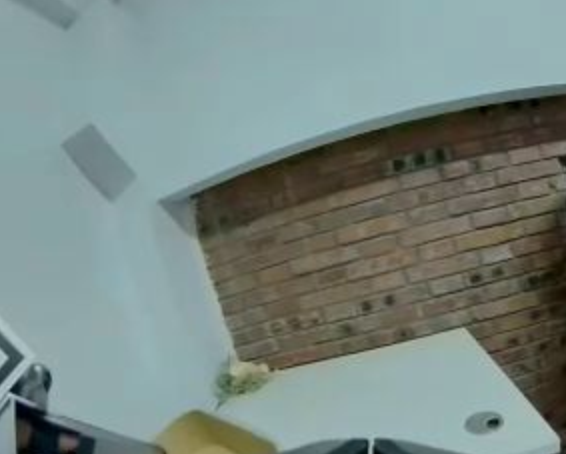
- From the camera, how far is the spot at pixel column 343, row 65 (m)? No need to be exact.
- around 0.84 m
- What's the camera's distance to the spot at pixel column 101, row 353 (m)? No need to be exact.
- around 0.80 m
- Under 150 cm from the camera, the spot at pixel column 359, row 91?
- yes
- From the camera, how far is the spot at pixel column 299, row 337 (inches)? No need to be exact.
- around 39 in
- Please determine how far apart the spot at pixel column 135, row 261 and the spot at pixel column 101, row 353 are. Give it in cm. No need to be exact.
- around 29 cm
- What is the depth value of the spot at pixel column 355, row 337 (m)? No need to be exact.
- around 0.92 m
